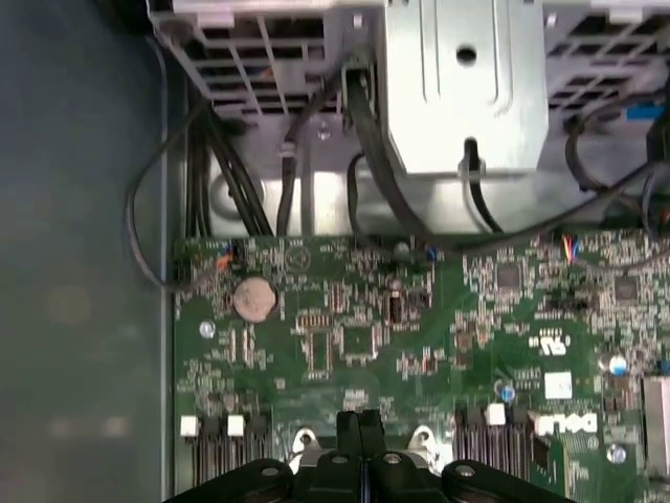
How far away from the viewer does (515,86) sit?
0.407ft

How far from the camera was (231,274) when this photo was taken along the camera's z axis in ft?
0.67

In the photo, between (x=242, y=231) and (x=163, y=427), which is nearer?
(x=163, y=427)

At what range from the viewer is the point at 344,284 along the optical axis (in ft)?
0.67

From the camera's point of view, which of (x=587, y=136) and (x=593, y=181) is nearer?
(x=593, y=181)

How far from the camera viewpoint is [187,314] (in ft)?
0.66

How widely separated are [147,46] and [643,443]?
0.977 feet

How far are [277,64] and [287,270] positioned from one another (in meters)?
0.09

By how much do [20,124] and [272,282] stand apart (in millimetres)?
118

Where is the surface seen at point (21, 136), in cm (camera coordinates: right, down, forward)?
(-8.3, -3.2, 10.9)

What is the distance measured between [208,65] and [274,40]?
33 millimetres

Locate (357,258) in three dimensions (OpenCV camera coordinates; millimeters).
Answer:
(12, 1, 204)

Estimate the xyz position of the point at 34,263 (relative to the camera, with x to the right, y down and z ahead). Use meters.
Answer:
(-0.082, 0.002, 0.113)

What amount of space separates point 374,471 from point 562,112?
0.660 ft

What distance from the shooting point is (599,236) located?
0.20m

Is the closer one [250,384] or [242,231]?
[250,384]

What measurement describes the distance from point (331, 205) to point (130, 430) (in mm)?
137

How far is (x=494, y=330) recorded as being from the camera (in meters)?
0.20

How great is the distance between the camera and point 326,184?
220 mm

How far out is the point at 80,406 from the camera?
0.13 m

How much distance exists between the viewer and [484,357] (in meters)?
0.20
